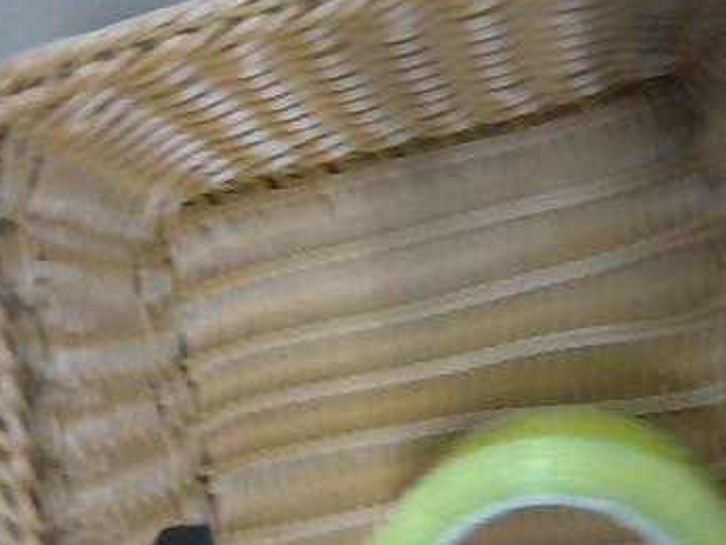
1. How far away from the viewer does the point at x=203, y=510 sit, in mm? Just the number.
320
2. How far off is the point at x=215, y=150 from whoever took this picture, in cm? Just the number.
30.2
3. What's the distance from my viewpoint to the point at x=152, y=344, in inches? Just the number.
12.6
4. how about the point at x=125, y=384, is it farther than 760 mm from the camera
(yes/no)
no
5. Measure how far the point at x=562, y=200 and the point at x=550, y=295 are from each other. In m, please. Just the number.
0.029
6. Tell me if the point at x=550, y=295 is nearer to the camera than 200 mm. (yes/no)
no
